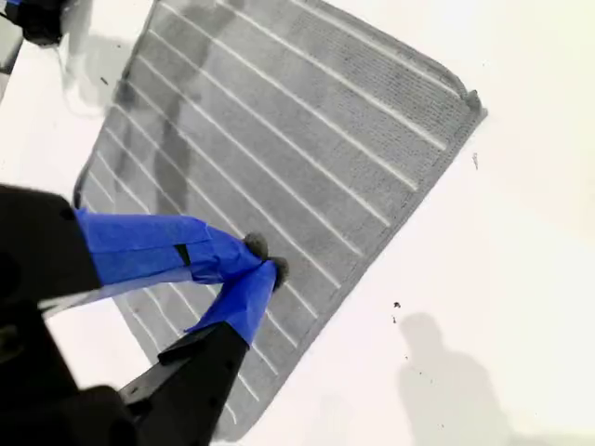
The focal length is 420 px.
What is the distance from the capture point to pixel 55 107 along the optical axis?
18.59 inches

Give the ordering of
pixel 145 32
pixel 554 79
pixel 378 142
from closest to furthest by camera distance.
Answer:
pixel 554 79
pixel 378 142
pixel 145 32

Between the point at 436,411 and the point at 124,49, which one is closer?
the point at 436,411

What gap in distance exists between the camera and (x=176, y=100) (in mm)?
349

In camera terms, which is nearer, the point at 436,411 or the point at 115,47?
the point at 436,411

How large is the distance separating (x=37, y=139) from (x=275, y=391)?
0.418 m

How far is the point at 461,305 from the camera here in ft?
0.699

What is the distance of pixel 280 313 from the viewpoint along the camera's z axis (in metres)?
0.276

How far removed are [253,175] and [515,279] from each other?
0.176m

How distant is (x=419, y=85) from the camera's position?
232 millimetres

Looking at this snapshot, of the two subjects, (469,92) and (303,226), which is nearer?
(469,92)

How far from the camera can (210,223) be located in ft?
1.039

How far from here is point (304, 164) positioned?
0.273 meters

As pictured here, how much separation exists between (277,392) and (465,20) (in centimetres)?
24.4

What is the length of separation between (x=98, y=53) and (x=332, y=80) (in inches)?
11.32

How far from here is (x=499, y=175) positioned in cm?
20.7

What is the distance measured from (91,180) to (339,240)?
11.36 inches

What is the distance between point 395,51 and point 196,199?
17.8 centimetres

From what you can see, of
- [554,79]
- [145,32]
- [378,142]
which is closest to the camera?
[554,79]

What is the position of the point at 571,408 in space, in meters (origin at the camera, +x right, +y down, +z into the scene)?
(0.119, 0.082, 0.184)

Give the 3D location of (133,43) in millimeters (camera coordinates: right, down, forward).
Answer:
(-155, -166, 391)

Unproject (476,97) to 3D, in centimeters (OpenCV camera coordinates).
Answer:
(8.9, -6.4, 21.4)

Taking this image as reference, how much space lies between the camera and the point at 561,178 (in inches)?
7.55
